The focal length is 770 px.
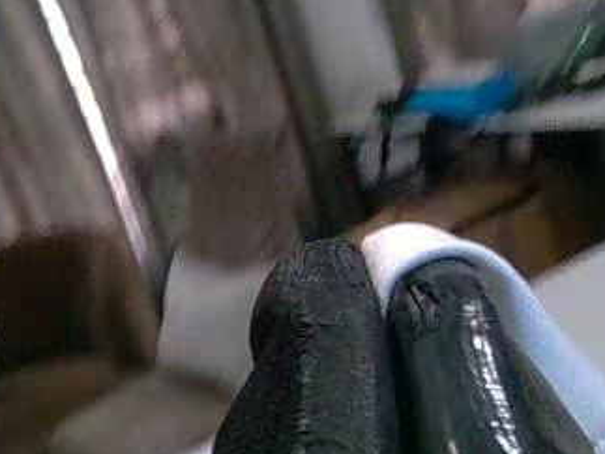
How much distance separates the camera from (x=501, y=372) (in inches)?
2.68

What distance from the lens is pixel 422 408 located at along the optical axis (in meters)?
0.067

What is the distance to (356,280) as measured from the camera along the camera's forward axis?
88 mm

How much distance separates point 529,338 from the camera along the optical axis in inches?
3.60

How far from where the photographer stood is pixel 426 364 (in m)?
0.071

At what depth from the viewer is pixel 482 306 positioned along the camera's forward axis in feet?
0.255

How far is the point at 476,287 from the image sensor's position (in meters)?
0.082

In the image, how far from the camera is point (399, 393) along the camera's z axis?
72 millimetres

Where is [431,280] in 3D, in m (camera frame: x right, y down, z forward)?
(0.014, 0.006, 0.083)

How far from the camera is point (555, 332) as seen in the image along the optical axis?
9.6 cm
